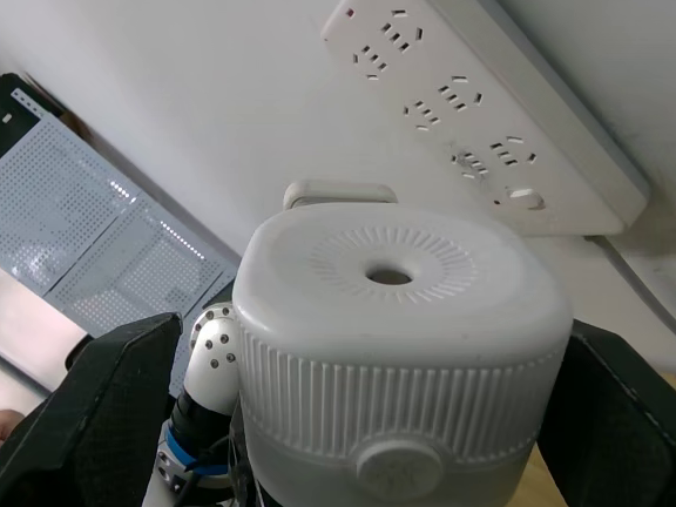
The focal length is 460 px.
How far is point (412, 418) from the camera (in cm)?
7.0
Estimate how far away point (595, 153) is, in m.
0.212
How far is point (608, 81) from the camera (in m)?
0.201
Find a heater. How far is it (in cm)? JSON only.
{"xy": [396, 359], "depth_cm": 6.6}
